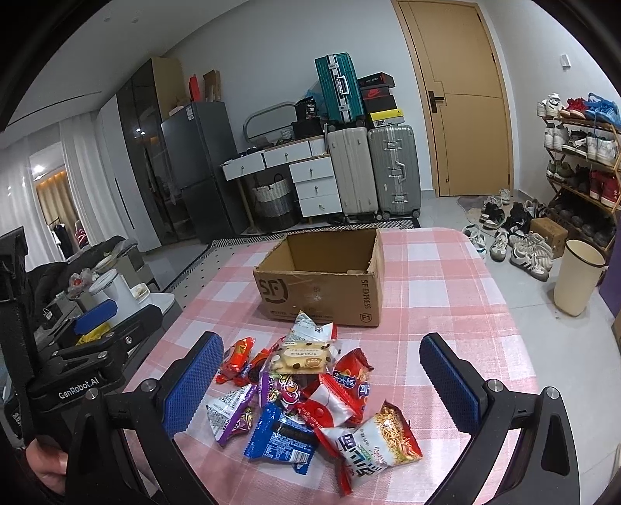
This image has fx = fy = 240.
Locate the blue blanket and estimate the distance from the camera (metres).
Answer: No blue blanket in view.
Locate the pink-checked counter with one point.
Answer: (439, 288)
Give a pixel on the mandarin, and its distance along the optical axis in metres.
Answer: Not in this picture.
